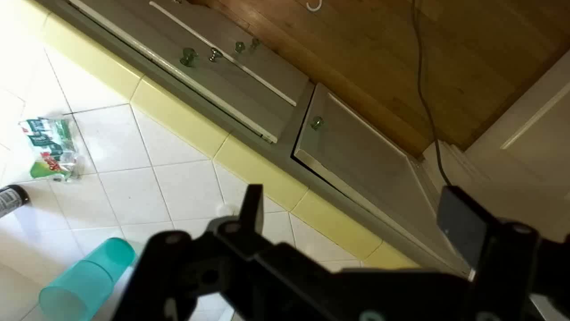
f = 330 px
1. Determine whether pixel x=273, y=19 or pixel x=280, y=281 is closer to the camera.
pixel x=280, y=281
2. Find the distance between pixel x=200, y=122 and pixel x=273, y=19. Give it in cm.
89.2
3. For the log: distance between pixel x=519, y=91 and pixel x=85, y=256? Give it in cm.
138.8
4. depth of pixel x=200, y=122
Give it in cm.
42.9
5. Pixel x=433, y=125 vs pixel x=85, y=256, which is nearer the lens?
pixel x=85, y=256
